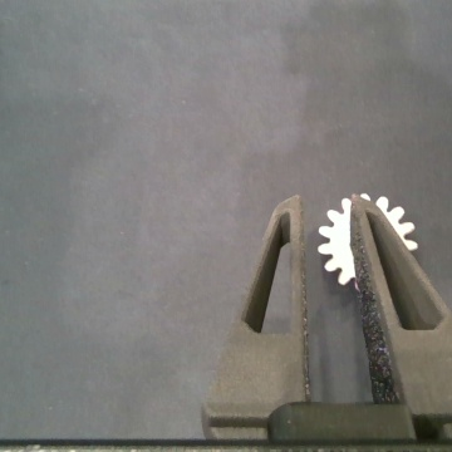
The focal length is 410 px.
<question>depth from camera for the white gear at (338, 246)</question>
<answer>approx. 16.6cm</answer>
